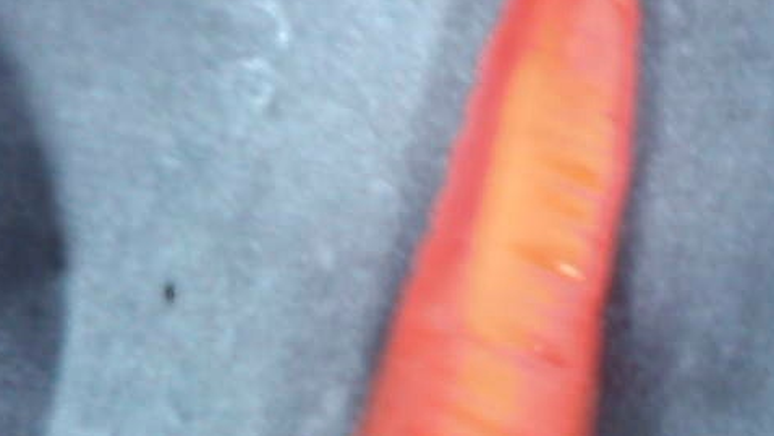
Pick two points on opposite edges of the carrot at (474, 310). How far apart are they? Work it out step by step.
Real span ≈ 3.4 cm
Opposite edges: (400, 297), (601, 334)
Span in the image = √((601 − 400)² + (334 − 297)²) = 204 px
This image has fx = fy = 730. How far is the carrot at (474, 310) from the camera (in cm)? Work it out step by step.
Distance from the camera = focal length × real span / span in the image = 730 × 3.4 / 204 = 12.2 cm
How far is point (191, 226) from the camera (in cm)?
15.1
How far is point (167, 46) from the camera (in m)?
0.153
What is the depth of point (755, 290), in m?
0.138
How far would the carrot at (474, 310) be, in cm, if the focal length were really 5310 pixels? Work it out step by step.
Distance from the camera = focal length × real span / span in the image = 5310 × 3.4 / 204 = 88.5 cm
